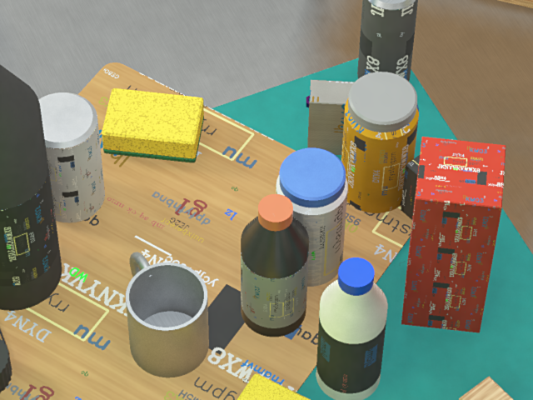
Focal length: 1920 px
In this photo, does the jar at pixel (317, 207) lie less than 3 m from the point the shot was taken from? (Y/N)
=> Y
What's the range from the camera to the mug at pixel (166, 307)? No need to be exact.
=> Maybe 1.8 m.
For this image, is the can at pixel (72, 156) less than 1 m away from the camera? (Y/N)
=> N
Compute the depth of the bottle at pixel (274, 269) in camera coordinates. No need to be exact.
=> Somewhere near 1.7 m.
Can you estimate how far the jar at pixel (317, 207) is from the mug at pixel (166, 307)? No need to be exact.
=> I get 0.2 m.
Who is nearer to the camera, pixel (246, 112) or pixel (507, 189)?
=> Pixel (246, 112) is closer.
